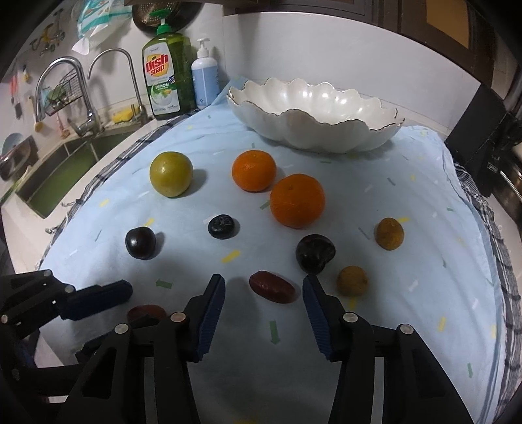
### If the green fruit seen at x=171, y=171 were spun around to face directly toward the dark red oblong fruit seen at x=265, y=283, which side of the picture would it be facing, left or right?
right

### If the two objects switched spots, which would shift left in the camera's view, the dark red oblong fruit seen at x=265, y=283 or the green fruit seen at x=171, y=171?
the dark red oblong fruit

